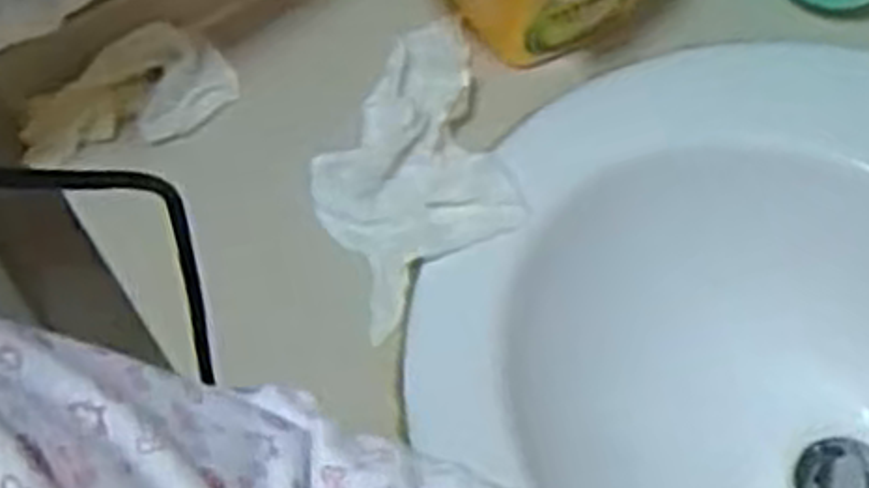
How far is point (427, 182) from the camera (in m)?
0.793
